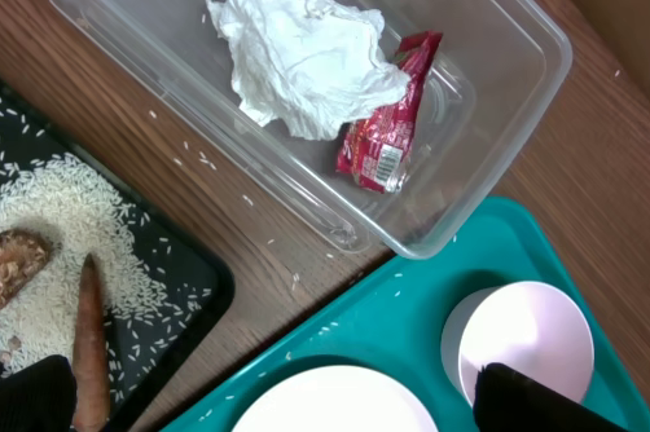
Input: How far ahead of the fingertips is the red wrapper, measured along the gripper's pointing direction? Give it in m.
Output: 0.258 m.
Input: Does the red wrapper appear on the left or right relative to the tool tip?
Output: Right.
